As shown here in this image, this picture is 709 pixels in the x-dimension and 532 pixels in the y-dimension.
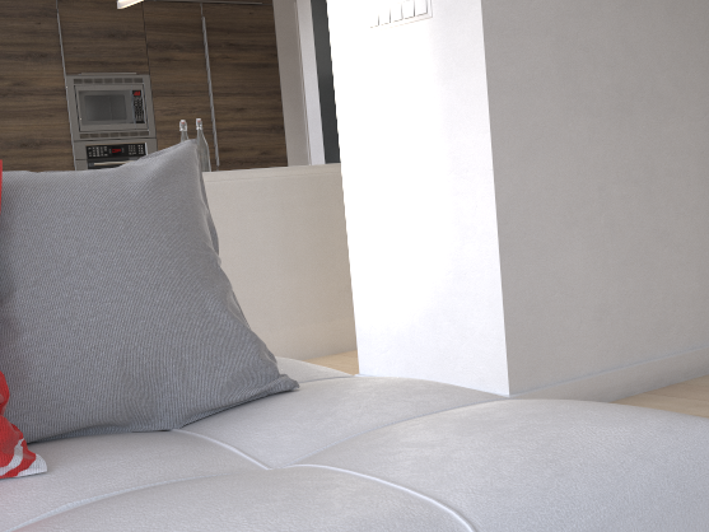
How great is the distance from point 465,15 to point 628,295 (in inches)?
41.3

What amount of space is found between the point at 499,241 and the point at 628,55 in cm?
82

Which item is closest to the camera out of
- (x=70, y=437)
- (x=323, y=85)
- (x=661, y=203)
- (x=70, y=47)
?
(x=70, y=437)

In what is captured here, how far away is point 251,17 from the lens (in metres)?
8.34

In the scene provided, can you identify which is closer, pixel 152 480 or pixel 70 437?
pixel 152 480

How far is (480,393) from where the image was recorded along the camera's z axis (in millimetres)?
1739

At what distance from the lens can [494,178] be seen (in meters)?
3.26

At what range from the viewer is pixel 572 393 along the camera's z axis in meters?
3.44

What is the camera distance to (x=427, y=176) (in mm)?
3500

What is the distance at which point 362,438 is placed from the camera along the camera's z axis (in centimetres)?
148

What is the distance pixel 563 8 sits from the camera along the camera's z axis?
11.2 ft

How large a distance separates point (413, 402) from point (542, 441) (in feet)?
1.15

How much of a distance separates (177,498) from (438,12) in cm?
241

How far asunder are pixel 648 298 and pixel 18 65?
16.4 ft

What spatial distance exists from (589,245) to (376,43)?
93 centimetres

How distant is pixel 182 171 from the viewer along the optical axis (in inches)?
73.1

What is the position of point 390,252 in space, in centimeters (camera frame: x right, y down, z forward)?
(12, -4, 369)

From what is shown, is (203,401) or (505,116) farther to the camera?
(505,116)

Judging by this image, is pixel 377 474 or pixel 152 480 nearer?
pixel 377 474

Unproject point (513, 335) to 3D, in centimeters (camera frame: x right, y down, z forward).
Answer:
(47, 21, 331)

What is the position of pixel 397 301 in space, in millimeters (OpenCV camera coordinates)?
(143, 115, 3690)

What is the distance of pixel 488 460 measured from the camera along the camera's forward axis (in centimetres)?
130

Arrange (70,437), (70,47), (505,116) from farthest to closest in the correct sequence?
(70,47), (505,116), (70,437)
